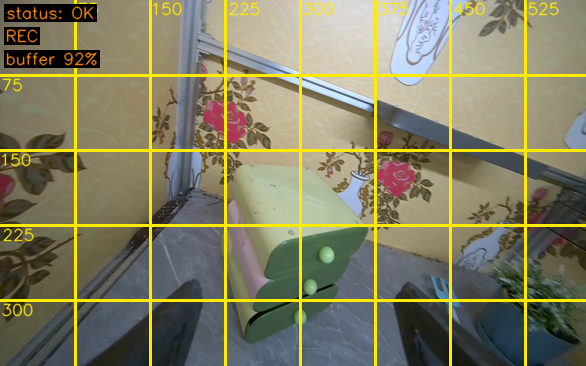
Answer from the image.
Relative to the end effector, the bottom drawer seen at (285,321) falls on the left.
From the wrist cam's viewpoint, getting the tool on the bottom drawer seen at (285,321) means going down.
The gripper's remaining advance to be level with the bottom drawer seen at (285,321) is 16 centimetres.
